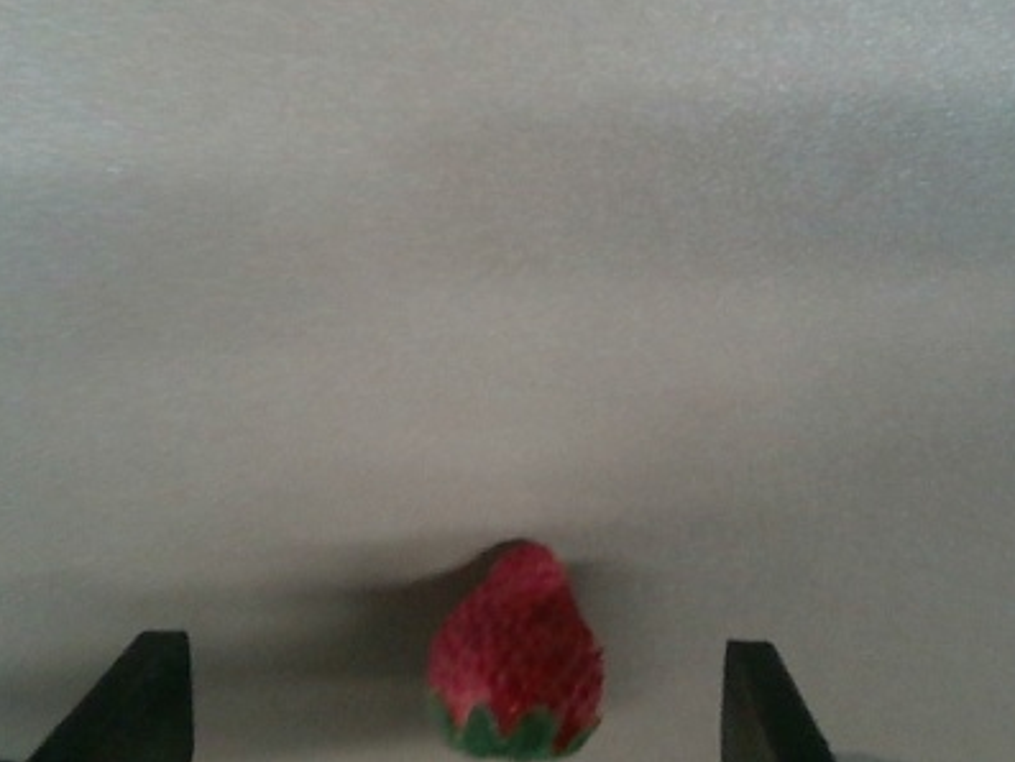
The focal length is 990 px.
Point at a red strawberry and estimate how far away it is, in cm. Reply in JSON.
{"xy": [515, 668], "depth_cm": 16.0}
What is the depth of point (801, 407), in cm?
18.1
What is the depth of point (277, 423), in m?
0.173
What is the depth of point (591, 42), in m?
0.166
